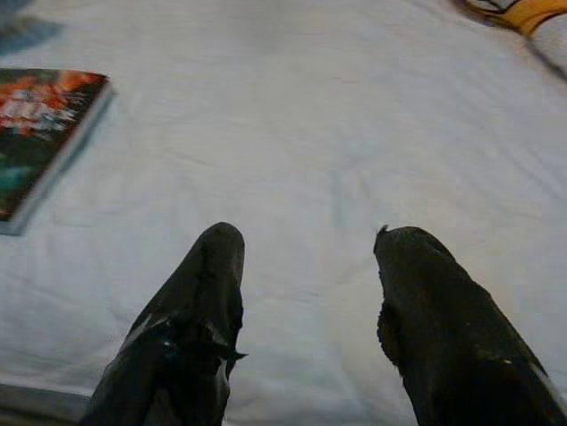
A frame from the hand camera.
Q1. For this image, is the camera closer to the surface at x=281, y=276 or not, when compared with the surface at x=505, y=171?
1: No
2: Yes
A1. 2

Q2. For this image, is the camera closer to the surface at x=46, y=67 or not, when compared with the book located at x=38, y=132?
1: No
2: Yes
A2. 1

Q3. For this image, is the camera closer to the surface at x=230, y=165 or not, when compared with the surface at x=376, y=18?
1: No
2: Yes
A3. 2

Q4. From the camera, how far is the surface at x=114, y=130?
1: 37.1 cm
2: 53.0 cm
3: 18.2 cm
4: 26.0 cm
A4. 1

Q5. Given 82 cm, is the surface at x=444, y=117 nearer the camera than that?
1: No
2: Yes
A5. 2

